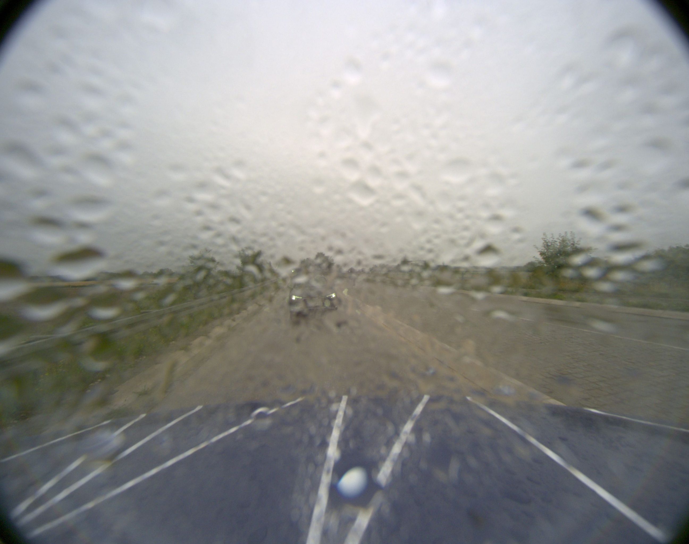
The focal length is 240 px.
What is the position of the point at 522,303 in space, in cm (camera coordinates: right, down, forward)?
(825, 133, 1131)

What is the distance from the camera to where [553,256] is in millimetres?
15937

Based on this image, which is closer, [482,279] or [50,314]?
[482,279]

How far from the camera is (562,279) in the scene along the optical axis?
52.9 feet

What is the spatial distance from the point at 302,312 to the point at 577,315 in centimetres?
1062

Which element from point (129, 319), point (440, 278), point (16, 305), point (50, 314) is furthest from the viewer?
point (16, 305)

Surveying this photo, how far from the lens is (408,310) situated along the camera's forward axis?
8.57 meters

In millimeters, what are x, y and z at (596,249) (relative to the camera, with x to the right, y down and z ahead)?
(15803, -1588, 15251)

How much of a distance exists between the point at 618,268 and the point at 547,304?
30.4ft

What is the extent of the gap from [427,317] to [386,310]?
1.77 m

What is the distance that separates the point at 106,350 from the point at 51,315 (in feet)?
250

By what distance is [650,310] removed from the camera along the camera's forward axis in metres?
7.91

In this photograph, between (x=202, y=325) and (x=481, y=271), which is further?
(x=481, y=271)

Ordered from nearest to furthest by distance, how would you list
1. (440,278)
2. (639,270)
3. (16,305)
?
(639,270)
(440,278)
(16,305)

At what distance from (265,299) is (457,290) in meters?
12.4

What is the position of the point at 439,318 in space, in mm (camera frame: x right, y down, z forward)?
(2738, 1279, 7057)

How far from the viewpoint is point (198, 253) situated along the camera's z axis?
2042 cm

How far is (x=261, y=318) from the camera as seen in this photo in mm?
8997

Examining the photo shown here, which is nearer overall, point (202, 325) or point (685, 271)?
point (202, 325)

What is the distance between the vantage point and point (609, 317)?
8214mm

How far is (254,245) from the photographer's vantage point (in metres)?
35.2

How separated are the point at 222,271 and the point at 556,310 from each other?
897 inches

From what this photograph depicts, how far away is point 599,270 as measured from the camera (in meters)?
14.8
